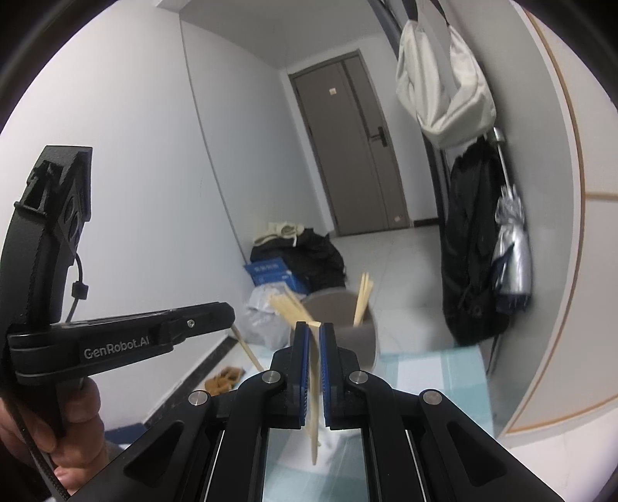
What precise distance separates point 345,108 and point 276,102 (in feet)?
2.321

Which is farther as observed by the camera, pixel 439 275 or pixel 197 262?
pixel 439 275

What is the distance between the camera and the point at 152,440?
1.69 inches

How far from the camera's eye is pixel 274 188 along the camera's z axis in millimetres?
1838

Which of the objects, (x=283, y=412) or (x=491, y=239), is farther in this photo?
(x=491, y=239)

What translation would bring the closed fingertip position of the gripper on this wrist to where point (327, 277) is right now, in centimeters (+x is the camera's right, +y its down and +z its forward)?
(7.2, 2.3, 129.1)

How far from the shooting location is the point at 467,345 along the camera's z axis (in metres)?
0.464

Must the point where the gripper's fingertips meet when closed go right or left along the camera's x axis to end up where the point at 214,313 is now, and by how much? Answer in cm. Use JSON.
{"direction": "left", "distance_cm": 6.5}

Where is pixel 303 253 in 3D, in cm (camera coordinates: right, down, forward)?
(-6.6, -8.4, 140.3)

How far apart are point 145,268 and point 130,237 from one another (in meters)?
0.156

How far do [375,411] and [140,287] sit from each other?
1.100 meters

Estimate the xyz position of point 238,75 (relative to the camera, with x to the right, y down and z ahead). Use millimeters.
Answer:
(-640, -1600, 1425)

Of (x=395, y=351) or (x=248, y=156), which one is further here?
(x=248, y=156)

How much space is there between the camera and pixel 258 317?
126.0 centimetres

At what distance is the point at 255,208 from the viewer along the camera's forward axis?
1.610 meters

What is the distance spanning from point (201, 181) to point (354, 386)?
138.4 cm

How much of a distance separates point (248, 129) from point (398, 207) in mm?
1647

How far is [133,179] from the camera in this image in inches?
31.34

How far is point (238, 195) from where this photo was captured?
145.5cm

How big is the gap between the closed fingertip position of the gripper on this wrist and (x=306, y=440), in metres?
0.258

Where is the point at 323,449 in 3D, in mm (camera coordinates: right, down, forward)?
(11, 248, 255)

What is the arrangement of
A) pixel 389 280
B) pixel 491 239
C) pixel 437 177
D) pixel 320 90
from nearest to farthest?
pixel 491 239 < pixel 437 177 < pixel 389 280 < pixel 320 90

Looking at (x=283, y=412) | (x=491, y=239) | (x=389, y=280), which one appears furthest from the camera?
(x=389, y=280)

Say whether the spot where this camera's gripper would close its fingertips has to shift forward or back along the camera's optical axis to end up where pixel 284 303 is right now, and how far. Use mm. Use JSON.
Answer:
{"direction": "forward", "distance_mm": 166}

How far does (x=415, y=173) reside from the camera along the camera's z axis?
2089 millimetres

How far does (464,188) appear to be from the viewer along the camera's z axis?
361 millimetres

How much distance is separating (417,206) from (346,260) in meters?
1.003
